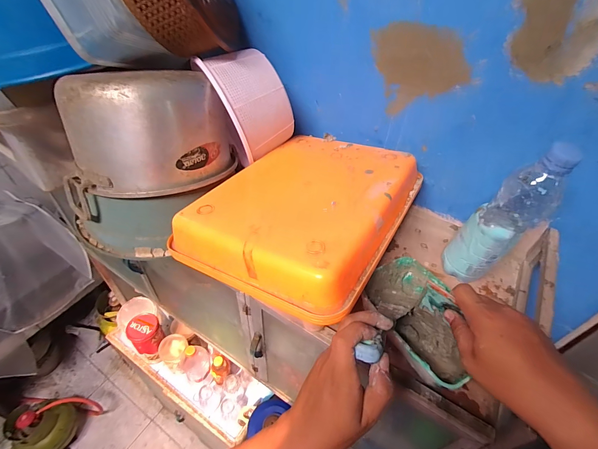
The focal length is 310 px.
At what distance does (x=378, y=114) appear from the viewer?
0.525 metres

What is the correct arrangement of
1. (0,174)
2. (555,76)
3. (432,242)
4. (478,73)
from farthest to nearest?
(0,174) > (432,242) > (478,73) > (555,76)

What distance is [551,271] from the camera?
0.410 meters

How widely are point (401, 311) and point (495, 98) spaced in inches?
12.44

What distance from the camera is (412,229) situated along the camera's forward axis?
57.1 centimetres

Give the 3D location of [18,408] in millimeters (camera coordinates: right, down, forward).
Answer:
(-1426, 936, 1567)

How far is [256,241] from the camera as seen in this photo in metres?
0.349

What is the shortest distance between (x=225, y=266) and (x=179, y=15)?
13.01 inches

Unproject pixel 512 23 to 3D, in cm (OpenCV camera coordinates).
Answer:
(25.5, -23.9, 36.8)

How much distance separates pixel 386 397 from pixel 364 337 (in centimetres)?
5.5

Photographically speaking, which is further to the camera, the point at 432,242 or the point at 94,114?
the point at 432,242

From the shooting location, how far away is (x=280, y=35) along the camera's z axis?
537 mm

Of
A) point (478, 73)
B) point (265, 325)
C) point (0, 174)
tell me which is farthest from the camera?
point (0, 174)

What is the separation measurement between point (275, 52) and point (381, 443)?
2.360 feet

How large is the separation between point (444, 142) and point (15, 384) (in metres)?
2.301

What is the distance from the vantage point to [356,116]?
21.74 inches

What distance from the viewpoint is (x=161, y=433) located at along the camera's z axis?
1688 mm

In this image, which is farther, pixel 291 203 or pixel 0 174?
pixel 0 174

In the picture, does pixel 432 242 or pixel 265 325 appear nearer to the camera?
pixel 265 325

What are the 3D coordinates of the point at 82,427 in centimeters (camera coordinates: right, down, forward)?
(-117.0, 109.7, 166.8)

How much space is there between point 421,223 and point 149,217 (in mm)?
466

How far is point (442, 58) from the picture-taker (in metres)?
0.424

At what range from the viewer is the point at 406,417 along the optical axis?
42.6cm
